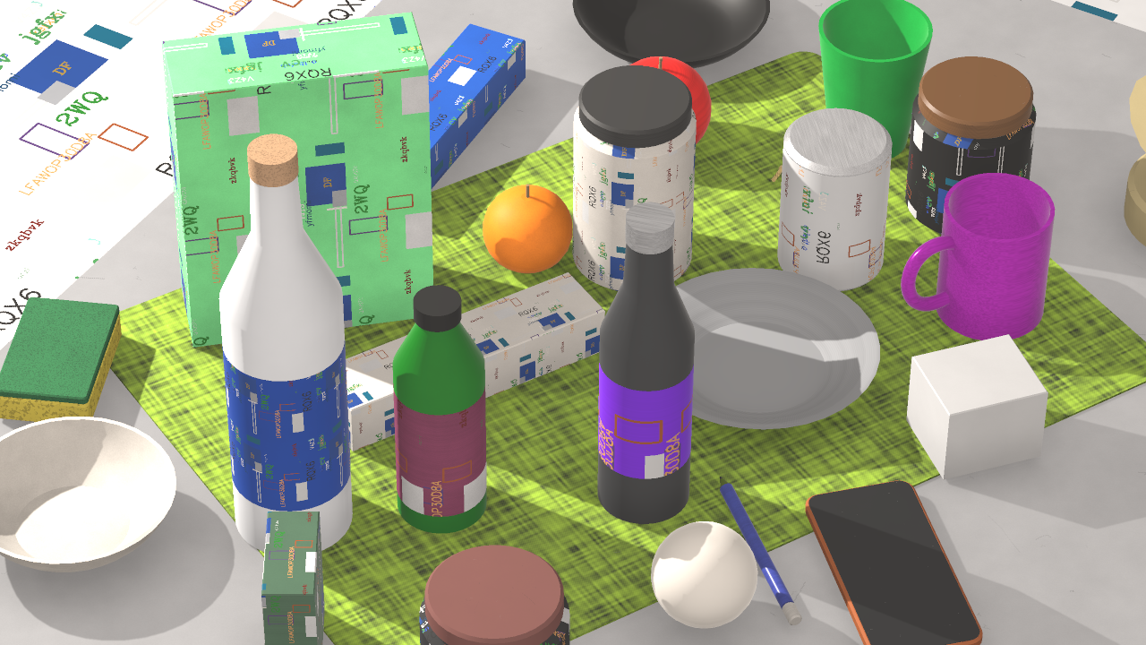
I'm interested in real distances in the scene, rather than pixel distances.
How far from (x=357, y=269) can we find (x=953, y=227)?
404 millimetres

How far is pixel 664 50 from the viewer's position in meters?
2.807

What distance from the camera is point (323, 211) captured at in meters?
2.499

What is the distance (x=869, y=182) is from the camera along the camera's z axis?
2.541 m

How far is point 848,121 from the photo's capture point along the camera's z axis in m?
2.569

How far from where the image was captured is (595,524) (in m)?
2.424

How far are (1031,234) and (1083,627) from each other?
29.5 centimetres

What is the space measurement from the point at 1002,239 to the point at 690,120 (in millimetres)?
226

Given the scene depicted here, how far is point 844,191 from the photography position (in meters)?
2.538

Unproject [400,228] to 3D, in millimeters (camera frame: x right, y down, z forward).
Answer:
(-116, -63, 2523)

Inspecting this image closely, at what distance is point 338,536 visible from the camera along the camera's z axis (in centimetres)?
240.9

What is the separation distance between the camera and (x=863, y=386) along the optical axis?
2494mm

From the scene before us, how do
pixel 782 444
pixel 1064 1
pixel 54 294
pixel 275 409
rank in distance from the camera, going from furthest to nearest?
1. pixel 1064 1
2. pixel 54 294
3. pixel 782 444
4. pixel 275 409

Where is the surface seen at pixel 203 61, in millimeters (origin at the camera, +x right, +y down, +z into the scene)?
(-241, -170, 2441)

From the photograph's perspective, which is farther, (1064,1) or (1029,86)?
(1064,1)

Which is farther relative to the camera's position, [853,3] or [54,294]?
[54,294]

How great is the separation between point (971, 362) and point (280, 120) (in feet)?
1.573
